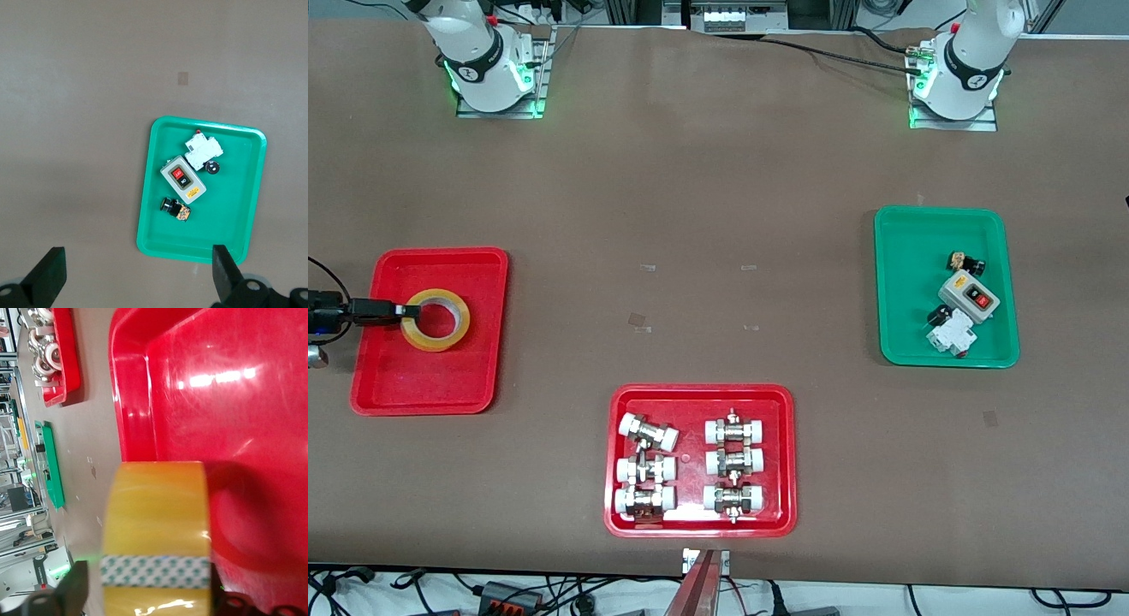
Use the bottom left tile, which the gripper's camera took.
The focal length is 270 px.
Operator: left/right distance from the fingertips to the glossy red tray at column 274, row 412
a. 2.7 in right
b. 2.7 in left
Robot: a.
